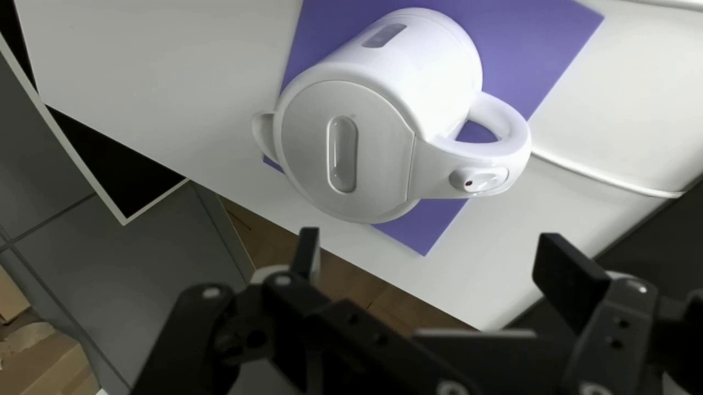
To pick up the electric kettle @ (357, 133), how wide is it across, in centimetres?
12.2 cm

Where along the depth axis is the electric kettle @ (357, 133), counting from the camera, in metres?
0.268 m

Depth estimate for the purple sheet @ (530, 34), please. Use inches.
14.1 in

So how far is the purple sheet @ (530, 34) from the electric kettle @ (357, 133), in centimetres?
20.6 cm

